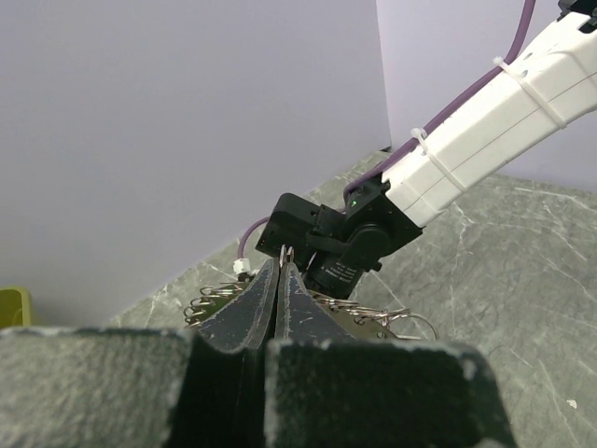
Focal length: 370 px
Point (19,33) appears at a camera distance of 49.0 centimetres.
Point (247,319) appears at a camera distance of 8.6 centimetres.
The camera sees point (541,65) at a depth of 24.5 centimetres.
The scene depth at point (582,376) is 40.6 centimetres.
In this image, the depth of point (568,149) is roughly 69.7 centimetres.
With point (78,291) set to zero depth, point (342,32) sits at 16.8 centimetres.
In the real scene, point (582,376) and point (247,319) are separated by 48.3 centimetres, point to point.
